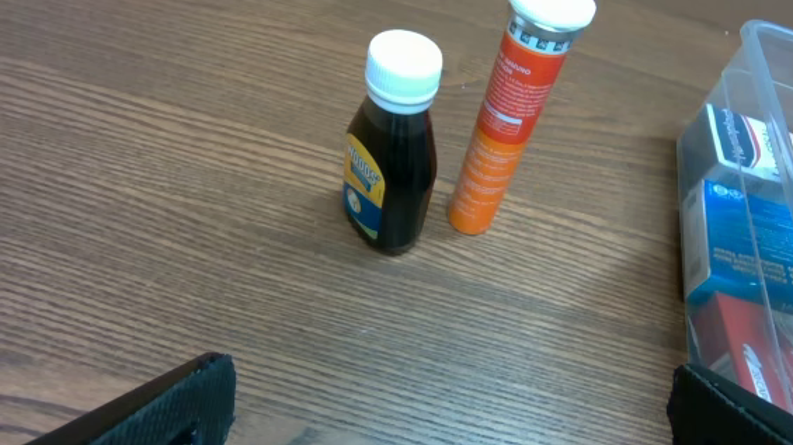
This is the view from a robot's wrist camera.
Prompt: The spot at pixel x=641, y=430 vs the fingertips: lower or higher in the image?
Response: In the image, the spot at pixel x=641, y=430 appears lower than the fingertips.

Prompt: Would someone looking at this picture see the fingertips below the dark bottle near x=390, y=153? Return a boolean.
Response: True.

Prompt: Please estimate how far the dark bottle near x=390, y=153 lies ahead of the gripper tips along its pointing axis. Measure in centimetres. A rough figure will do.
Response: Around 12 cm forward.

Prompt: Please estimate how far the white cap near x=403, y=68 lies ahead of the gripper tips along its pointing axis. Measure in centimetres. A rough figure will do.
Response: Around 11 cm forward.

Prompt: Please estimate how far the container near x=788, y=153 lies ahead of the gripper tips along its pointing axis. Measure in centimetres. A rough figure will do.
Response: Around 14 cm forward.

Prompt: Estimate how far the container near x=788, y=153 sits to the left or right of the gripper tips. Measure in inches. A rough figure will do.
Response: Approximately 6 in right.

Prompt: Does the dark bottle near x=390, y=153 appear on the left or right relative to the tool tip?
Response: Left, as far as I can tell.

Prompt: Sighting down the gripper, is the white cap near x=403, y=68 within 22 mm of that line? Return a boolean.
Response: False

